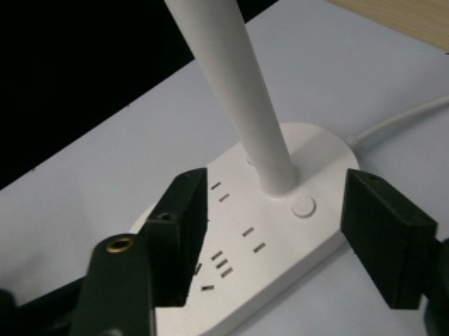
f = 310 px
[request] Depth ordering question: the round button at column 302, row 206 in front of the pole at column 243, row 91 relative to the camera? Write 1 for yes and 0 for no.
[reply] 0
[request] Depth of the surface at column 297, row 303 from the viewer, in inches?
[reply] 7.4in from the camera.
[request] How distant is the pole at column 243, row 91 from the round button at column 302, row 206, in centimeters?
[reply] approx 9.1cm
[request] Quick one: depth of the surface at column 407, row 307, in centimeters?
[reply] The depth is 7.3cm.
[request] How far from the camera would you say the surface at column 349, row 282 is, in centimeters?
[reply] It's about 18.2cm away.
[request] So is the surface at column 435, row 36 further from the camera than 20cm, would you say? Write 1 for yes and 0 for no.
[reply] 1
